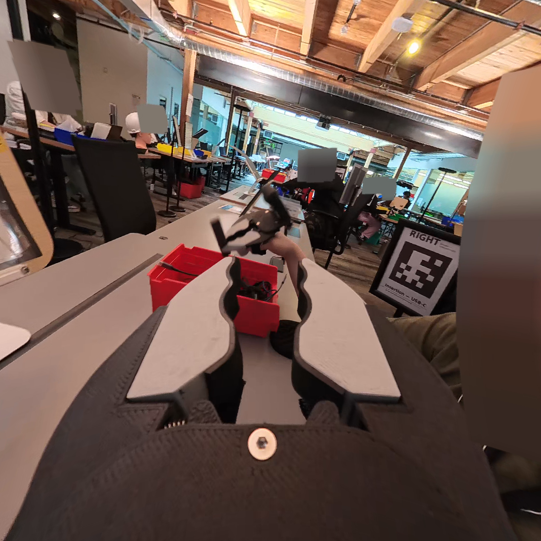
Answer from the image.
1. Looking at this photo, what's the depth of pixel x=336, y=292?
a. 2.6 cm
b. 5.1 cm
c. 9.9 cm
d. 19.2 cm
c. 9.9 cm
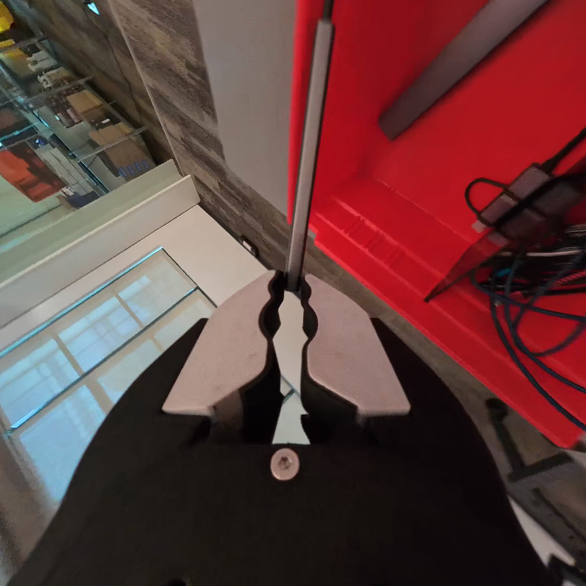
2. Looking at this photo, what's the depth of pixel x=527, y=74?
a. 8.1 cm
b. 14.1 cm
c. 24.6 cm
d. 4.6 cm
b. 14.1 cm
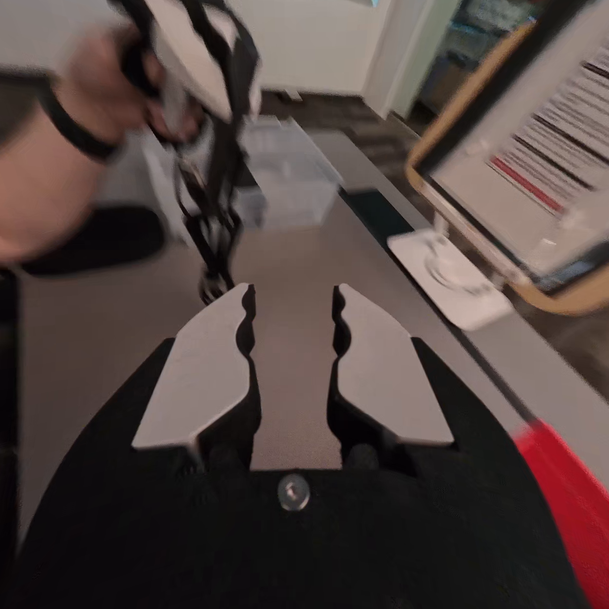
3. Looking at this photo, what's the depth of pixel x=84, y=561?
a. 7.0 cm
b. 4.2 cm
b. 4.2 cm
